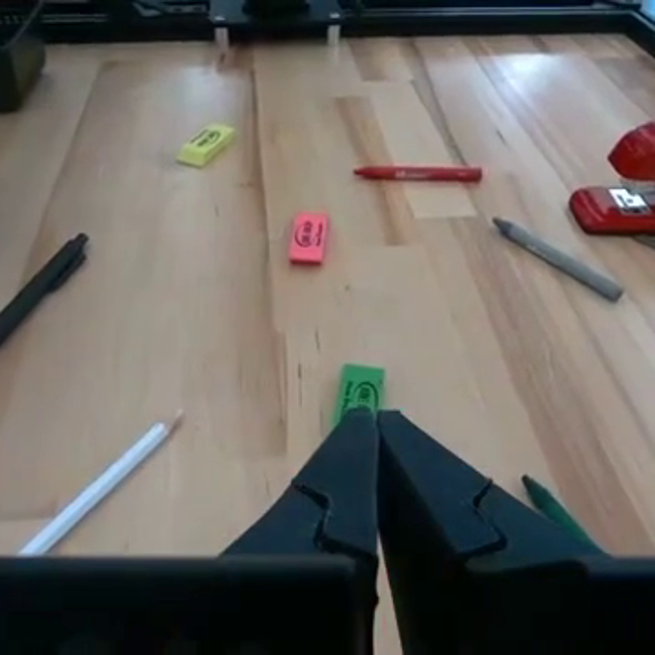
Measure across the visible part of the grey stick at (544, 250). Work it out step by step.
True size ≈ 8.7 cm
Edges: (493, 220), (619, 296)
Apparent size = √((619 - 493)² + (296 - 220)²) = 147 px
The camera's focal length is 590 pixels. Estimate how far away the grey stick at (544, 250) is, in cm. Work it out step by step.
Depth = focal length × true size / apparent size = 590 × 8.7 / 147 = 34.9 cm
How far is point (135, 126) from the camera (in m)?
0.45
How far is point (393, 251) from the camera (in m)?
0.35
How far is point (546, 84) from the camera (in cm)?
51.8
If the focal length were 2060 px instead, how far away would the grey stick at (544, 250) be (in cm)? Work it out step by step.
Depth = focal length × true size / apparent size = 2060 × 8.7 / 147 = 121.9 cm
